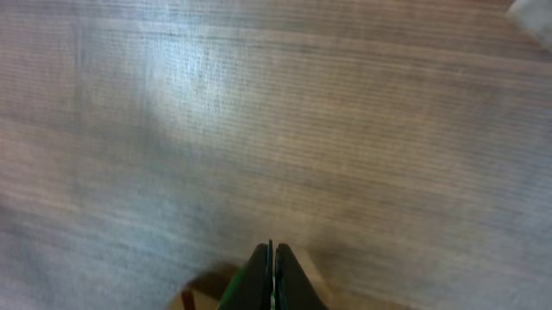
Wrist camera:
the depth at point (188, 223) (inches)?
approximately 5.2in
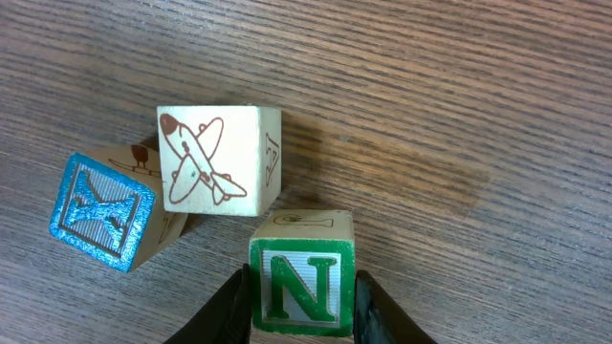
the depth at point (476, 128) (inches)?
approximately 4.0in
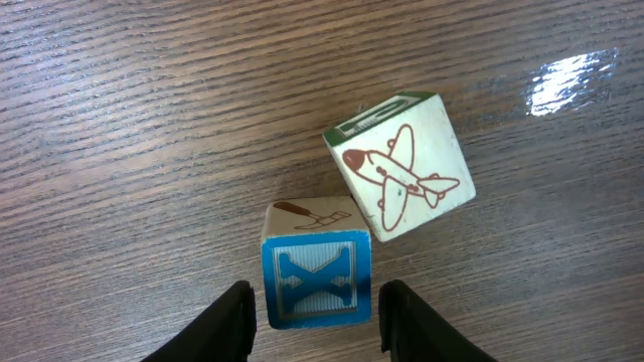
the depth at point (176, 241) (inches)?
approximately 4.6in
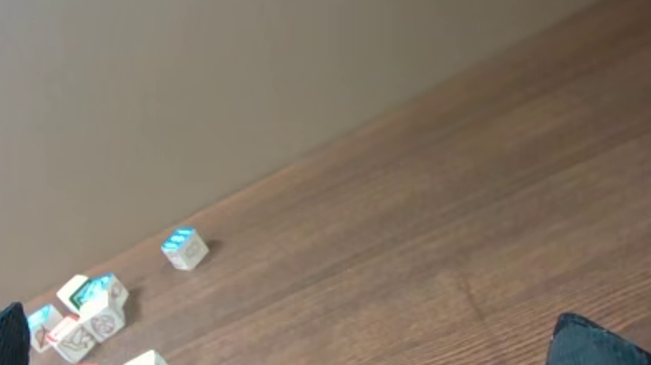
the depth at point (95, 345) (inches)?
approximately 19.9in
